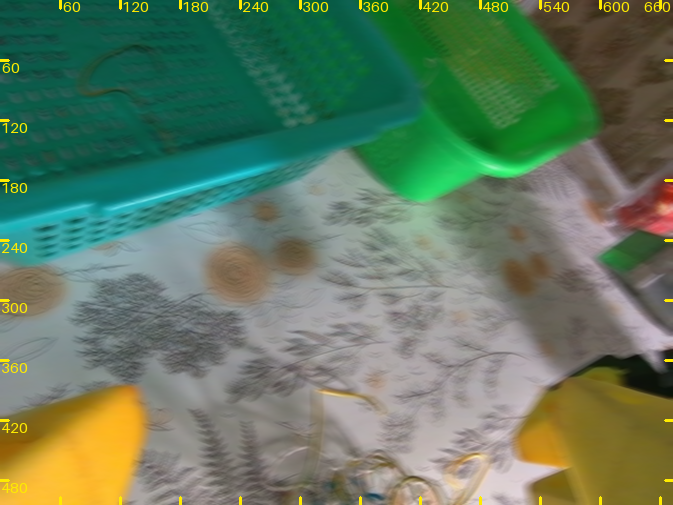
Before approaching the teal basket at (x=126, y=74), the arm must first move fifteen centimetres left and six centimetres up.
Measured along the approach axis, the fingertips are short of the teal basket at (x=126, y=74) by twenty-four centimetres.
